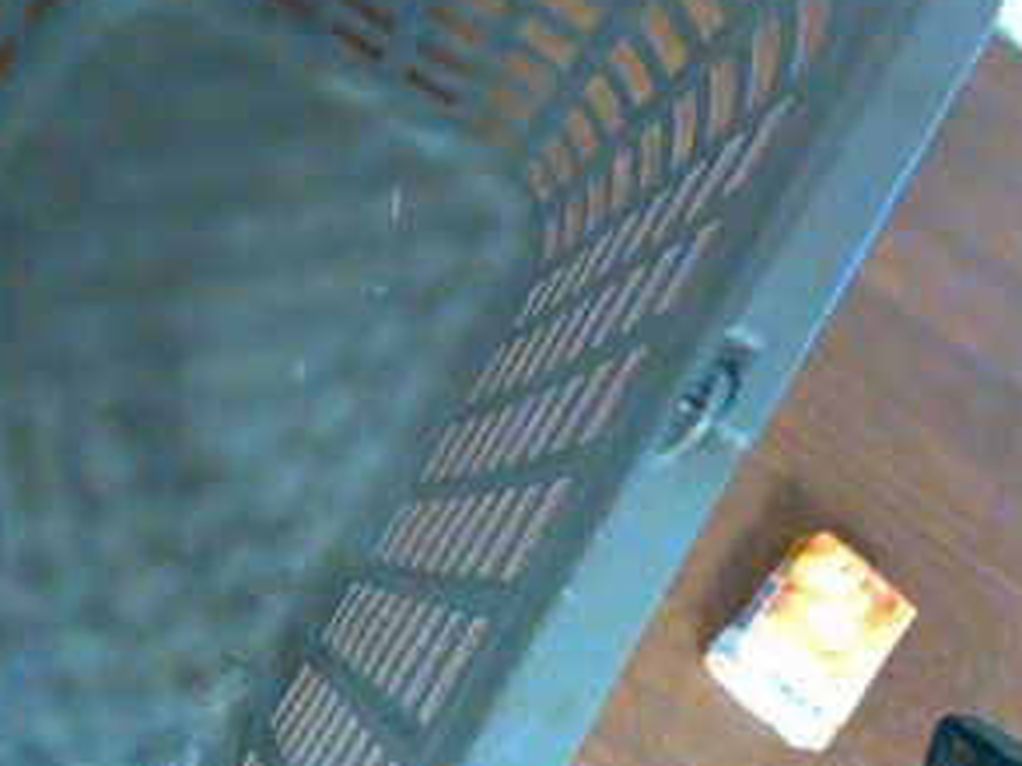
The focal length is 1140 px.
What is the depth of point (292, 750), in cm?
36.2
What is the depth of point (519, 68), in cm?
43.0
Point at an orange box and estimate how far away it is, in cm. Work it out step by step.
Pixel: (806, 641)
Endpoints: (753, 712), (873, 571)
Apparent span = sqrt((873 - 753)^2 + (712 - 571)^2) = 185 px
Real span ≈ 7.8 cm
Depth = focal length * real span / apparent span = 1140 * 7.8 / 185 = 48.1 cm
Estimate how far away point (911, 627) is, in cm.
50.0
